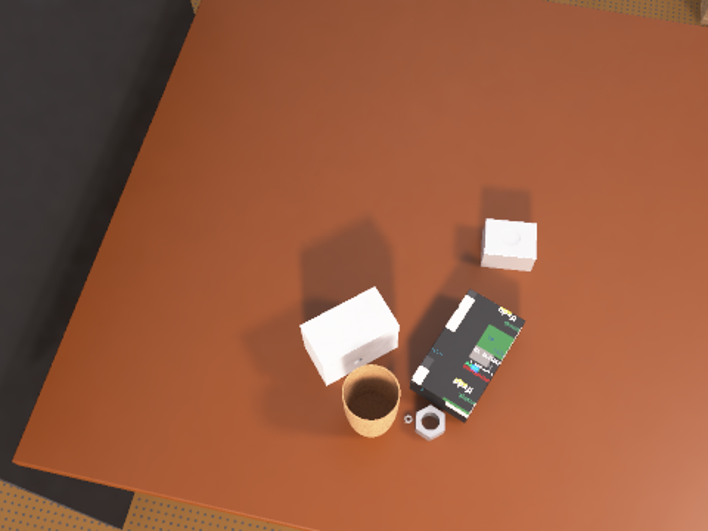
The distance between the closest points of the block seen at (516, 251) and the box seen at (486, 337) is 0.06 meters.
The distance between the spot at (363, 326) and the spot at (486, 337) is 0.17 meters.
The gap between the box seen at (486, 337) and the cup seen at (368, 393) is 0.03 meters.
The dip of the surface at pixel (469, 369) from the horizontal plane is 0°.
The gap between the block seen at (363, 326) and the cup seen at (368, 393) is 0.03 meters.
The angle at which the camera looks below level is 65°.
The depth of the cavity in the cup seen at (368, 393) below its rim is 0.11 meters.
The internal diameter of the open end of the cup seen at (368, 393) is 0.07 meters.
